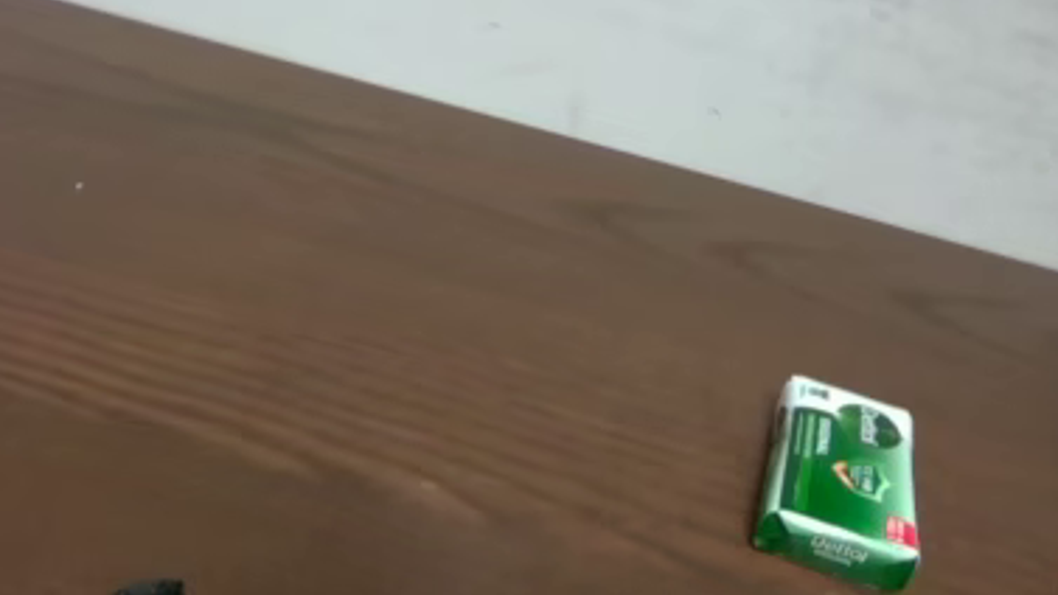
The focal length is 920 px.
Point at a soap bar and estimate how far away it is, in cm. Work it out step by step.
Pixel: (834, 512)
Edge pixels: (769, 468), (912, 499)
Span in pixels = √((912 − 769)² + (499 − 468)²) = 146 px
Actual span ≈ 5.5 cm
Distance = focal length × actual span ÷ span in pixels = 920 × 5.5 ÷ 146 = 34.7 cm
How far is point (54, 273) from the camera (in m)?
0.379
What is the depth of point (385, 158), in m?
0.533
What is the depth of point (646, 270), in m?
0.495
